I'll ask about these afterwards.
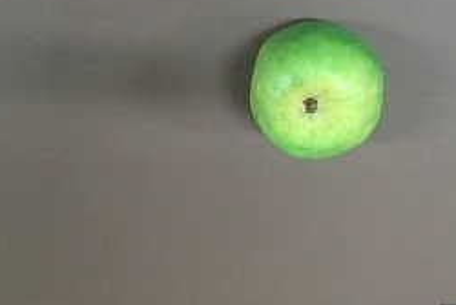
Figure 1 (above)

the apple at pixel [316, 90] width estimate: 8 cm
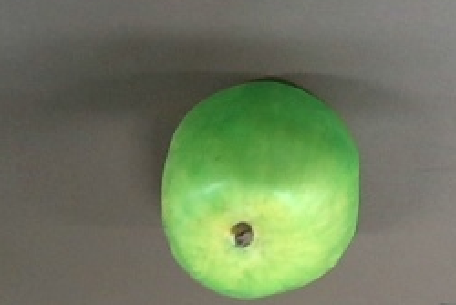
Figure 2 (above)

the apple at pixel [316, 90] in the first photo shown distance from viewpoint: 38 cm
